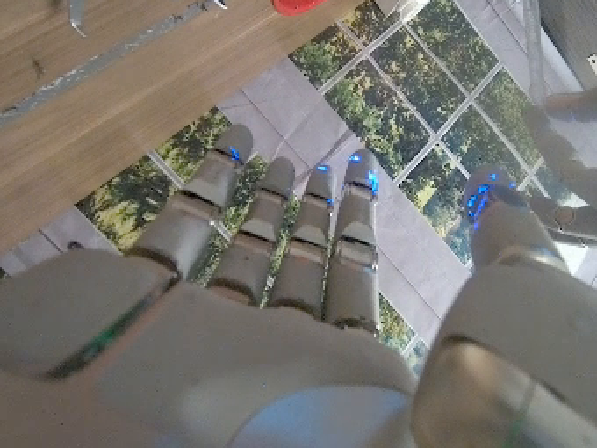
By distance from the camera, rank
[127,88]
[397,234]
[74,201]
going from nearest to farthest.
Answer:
[127,88] < [74,201] < [397,234]

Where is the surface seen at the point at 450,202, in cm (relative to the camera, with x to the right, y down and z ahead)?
(28.7, -3.7, 69.9)

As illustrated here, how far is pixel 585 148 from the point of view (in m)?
0.790

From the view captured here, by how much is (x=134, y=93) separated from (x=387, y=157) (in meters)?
0.417

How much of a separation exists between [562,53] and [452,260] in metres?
1.622

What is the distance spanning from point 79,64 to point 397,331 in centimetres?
53.9

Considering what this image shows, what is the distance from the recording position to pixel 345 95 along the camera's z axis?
2.242 feet

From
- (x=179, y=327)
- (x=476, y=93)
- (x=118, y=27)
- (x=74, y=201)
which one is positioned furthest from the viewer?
(x=476, y=93)

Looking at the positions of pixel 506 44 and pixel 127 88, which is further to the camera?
pixel 506 44

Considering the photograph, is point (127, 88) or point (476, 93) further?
point (476, 93)

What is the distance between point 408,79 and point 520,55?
0.285m

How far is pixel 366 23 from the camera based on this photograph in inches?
28.36

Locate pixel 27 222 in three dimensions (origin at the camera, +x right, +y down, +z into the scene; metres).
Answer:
(-0.300, -0.003, 0.500)

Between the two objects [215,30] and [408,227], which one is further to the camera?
[408,227]

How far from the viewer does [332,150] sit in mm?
663

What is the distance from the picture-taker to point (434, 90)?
0.732 meters

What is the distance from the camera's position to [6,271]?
1.772 feet

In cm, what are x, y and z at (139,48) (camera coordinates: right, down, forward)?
(-13.1, -13.9, 35.7)

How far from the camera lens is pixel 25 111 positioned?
0.325 metres

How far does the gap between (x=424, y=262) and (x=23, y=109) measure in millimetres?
566

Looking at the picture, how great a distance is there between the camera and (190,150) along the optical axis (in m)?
0.612

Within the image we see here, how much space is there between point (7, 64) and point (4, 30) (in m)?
0.029

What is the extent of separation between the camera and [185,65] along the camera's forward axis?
0.444 metres
